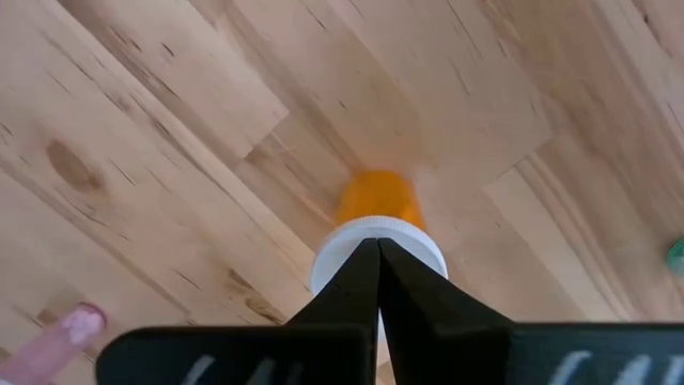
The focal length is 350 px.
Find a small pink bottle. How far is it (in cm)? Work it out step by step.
Pixel: (32, 367)
Edges: (40, 334), (64, 364)
Size in the image = √((64 − 40)² + (364 − 334)²) = 38 px
Real size ≈ 2.1 cm
Distance = focal length × real size / size in the image = 350 × 2.1 / 38 = 19.3 cm
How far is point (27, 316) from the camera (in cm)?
22.1
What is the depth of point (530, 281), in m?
0.181
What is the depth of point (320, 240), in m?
0.183
